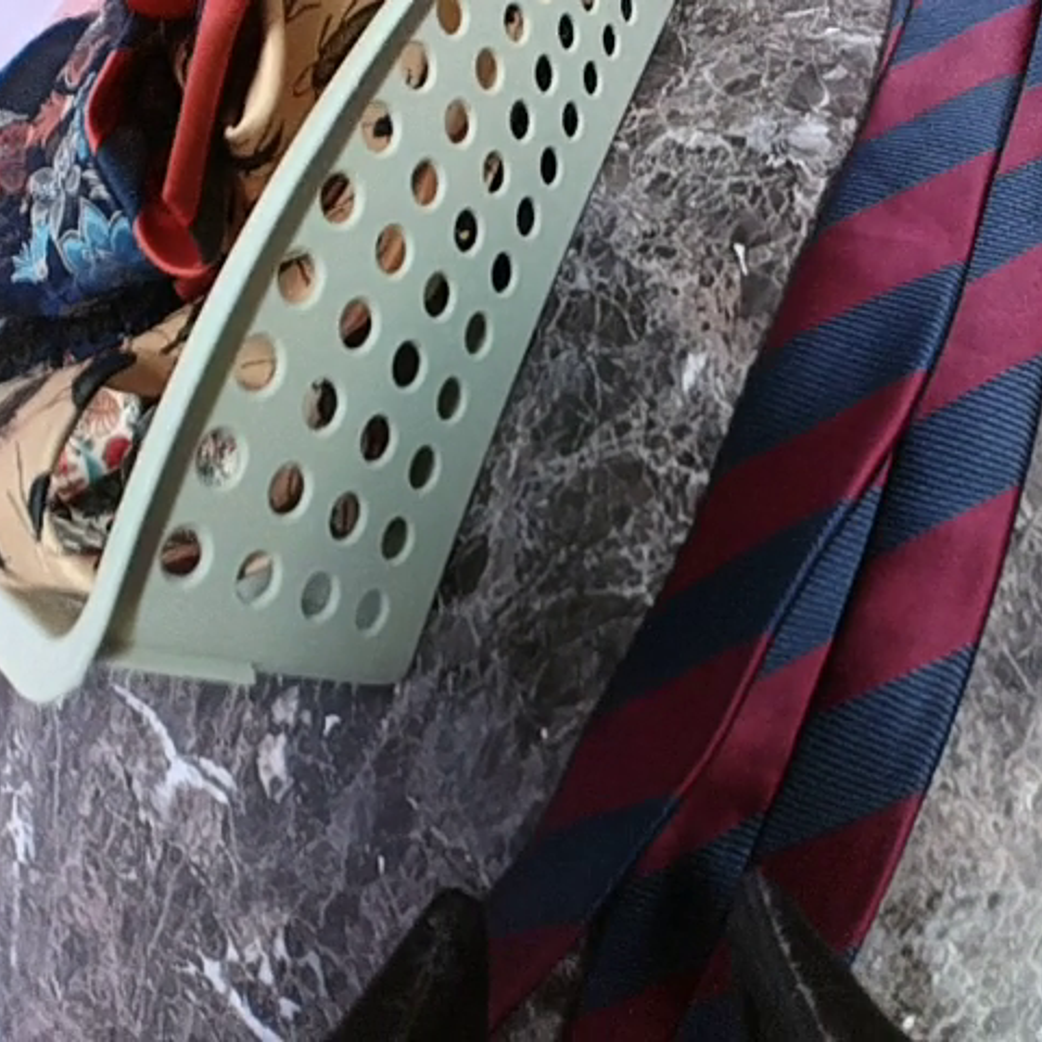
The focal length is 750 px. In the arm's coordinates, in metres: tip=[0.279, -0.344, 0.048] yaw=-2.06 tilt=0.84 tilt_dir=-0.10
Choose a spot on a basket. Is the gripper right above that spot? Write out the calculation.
Basket: at (309, 580)
Spot straight below the gripper: (674, 889)
Offset right in the image ≈ -0.051 m
Offset up in the image ≈ 0.053 m
Image right, in the arm's axes = (cos(yaw), sin(yaw)) = (cos(-2.06), sin(-2.06)) = (-0.470, -0.883)
Image up, in the arm's axes = (-sin(yaw), cos(yaw)) = (0.883, -0.470)
Move = offset right × image right + offset up × image up = -0.051 × (-0.470, -0.883) + 0.053 × (0.883, -0.470) = (0.071, 0.020) m
Target = tip + move = (0.279, -0.344) + (0.071, 0.020) = (0.350, -0.324) m
Length of the move = √(0.071² + 0.020²) = 0.074 m
Lined up (within 0.02 m)? 0.074 ≥ 0.02, so no
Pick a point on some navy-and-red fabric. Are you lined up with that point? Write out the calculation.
Navy-and-red fabric: at (767, 732)
Spot straight below the gripper: (674, 889)
Offset right in the image ≈ 0.018 m
Offset up in the image ≈ 0.026 m
Image right, in the arm's axes = (cos(yaw), sin(yaw)) = (cos(-2.06), sin(-2.06)) = (-0.470, -0.883)
Image up, in the arm's axes = (-sin(yaw), cos(yaw)) = (0.883, -0.470)
Move = offset right × image right + offset up × image up = 0.018 × (-0.470, -0.883) + 0.026 × (0.883, -0.470) = (0.014, -0.028) m
Target = tip + move = (0.279, -0.344) + (0.014, -0.028) = (0.293, -0.372) m
Length of the move = √(0.014² + (-0.028)²) = 0.031 m
Lined up (within 0.02 m)? 0.031 ≥ 0.02, so no
